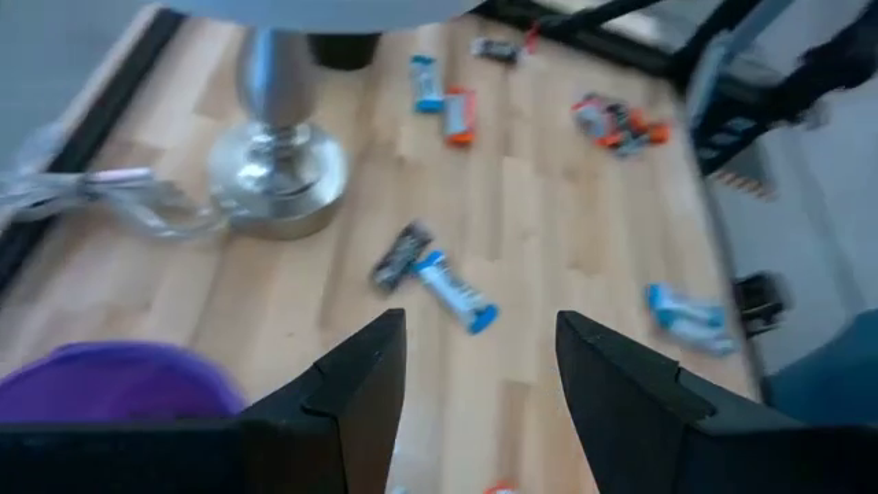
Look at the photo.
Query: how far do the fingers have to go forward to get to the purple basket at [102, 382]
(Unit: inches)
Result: 4.9
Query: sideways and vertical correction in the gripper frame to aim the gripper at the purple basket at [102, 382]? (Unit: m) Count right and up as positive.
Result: (-0.216, -0.109)
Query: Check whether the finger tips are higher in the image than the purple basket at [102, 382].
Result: yes
